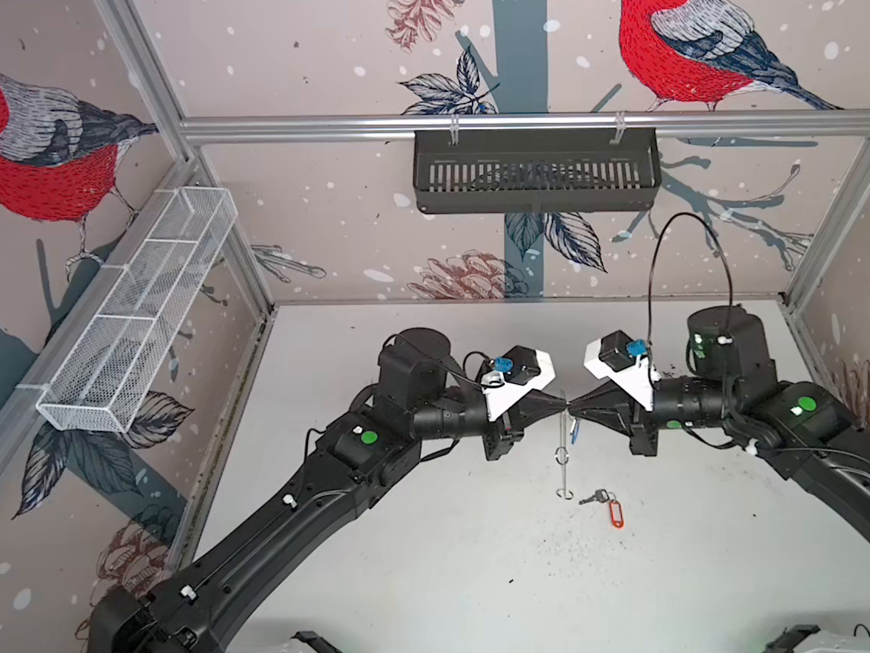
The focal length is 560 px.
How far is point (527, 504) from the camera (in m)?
0.943
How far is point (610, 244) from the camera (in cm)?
119.1
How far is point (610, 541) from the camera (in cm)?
89.1
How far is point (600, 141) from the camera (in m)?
0.966
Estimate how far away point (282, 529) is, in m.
0.467
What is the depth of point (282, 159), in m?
1.040
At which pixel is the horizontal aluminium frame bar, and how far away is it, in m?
(728, 126), 0.972 m
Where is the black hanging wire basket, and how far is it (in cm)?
(487, 175), 109.9 cm
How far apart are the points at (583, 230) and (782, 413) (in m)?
0.741
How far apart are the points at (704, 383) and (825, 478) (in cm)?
14.6
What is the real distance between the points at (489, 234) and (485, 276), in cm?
12.0
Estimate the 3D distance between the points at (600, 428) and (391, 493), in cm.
25.7
